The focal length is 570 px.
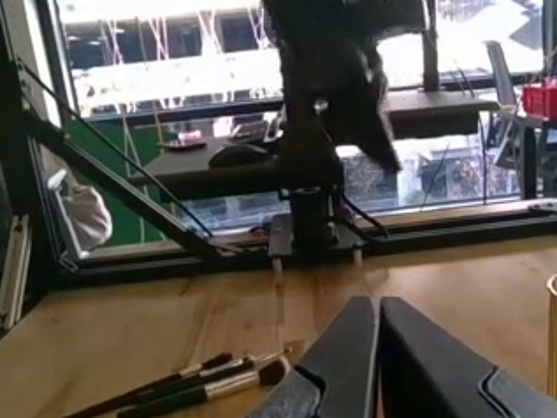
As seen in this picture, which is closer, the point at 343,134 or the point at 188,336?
the point at 343,134

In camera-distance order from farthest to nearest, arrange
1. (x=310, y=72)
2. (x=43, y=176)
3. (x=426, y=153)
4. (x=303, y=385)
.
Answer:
(x=426, y=153)
(x=43, y=176)
(x=310, y=72)
(x=303, y=385)

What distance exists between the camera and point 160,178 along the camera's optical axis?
1.189 metres

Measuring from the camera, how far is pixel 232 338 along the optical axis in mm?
577

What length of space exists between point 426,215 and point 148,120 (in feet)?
8.221

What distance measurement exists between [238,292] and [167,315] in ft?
0.294

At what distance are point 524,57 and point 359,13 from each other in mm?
3235

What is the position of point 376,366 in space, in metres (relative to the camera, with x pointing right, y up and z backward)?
(0.014, -0.022, -0.079)

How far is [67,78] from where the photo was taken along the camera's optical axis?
10.263 ft

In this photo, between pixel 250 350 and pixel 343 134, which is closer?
pixel 343 134

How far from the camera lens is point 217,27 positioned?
3.017 meters

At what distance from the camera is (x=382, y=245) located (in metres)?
0.762

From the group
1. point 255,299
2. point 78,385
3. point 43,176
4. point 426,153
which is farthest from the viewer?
point 426,153

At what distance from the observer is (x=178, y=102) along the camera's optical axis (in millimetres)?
3110

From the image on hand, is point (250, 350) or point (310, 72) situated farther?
point (250, 350)

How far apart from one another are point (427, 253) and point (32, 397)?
0.486 metres

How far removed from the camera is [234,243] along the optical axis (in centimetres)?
80.3

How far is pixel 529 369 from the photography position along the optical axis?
44.7 centimetres

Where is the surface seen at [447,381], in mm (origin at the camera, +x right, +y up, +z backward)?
(21, -22, -69)

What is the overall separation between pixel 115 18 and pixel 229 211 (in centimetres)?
224.7

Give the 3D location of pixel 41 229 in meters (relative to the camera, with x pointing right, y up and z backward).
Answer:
(-0.295, -0.026, -0.744)

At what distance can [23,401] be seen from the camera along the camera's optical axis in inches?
20.03

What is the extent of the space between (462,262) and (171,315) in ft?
1.169
